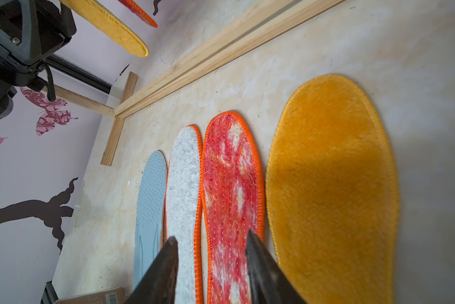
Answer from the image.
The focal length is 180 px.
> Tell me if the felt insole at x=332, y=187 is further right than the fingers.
Yes
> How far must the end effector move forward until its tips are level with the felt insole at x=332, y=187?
3.1 centimeters
